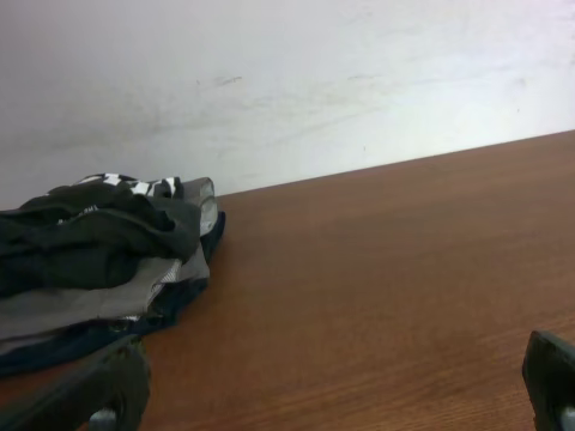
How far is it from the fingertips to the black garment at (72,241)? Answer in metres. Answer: 0.320
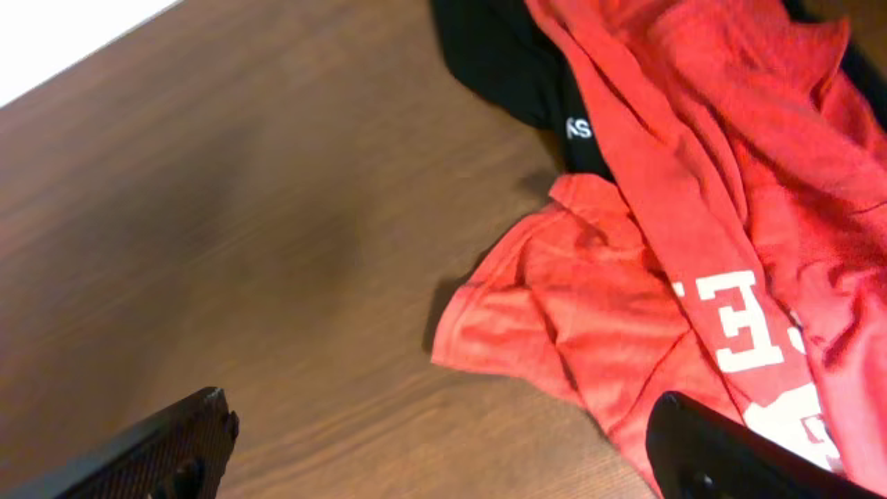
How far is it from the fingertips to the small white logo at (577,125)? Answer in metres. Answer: 0.240
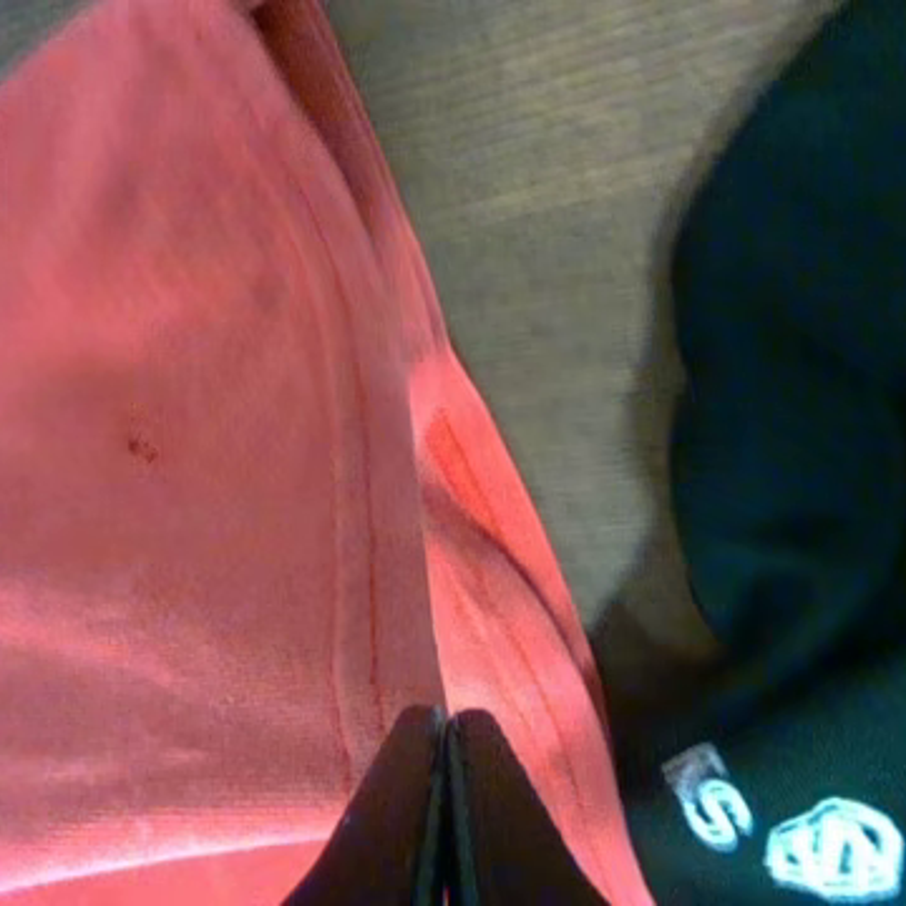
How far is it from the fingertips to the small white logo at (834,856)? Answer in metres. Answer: 0.095
